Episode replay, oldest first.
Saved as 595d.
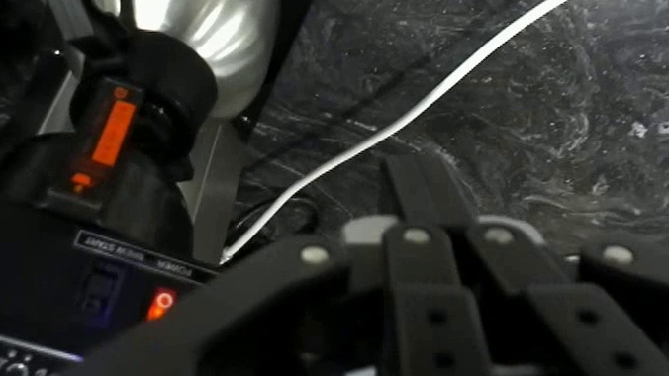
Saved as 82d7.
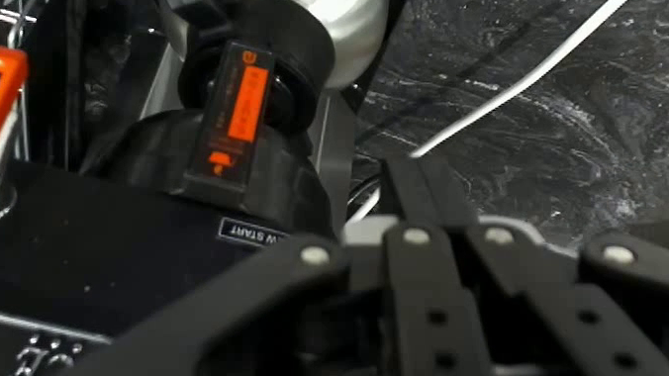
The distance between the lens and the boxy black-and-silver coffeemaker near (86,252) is 25.7 centimetres.
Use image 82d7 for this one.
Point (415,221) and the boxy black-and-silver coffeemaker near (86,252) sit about 16.1 centimetres from each other.
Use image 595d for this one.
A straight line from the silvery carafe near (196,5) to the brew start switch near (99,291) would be 26.9 centimetres long.
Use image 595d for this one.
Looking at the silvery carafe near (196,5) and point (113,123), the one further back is the silvery carafe near (196,5).
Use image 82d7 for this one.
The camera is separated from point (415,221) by 13.5 centimetres.
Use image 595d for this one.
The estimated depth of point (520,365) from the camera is 10.6 centimetres.
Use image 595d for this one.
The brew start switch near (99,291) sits 31.4 centimetres from the camera.
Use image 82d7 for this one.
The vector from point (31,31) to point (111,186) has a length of 31.1 centimetres.
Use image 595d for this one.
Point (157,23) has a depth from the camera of 50.9 centimetres.
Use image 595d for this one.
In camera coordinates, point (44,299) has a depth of 30.1 centimetres.
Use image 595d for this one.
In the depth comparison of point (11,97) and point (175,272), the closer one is point (175,272).
